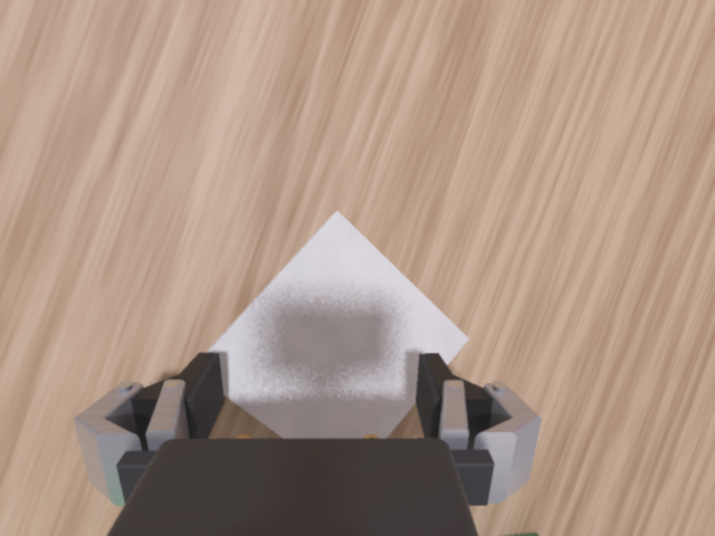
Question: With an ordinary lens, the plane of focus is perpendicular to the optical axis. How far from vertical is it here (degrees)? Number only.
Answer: 74

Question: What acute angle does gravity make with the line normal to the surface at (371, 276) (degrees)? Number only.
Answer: 0

